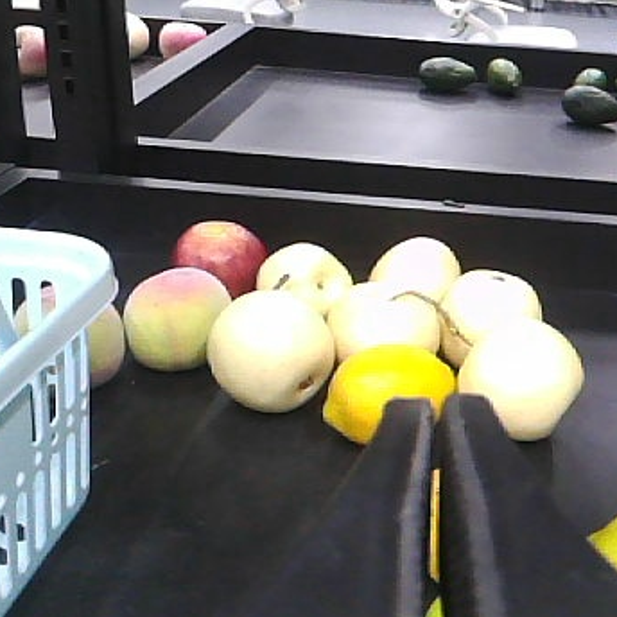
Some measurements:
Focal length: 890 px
How wide must the gripper open to fit around the apple located at (269, 341)?
8.5 cm
If I'm looking through this camera, how far away is the lemon located at (386, 372)?
57.5 cm
Range to the apple located at (269, 341)?
59.1 cm
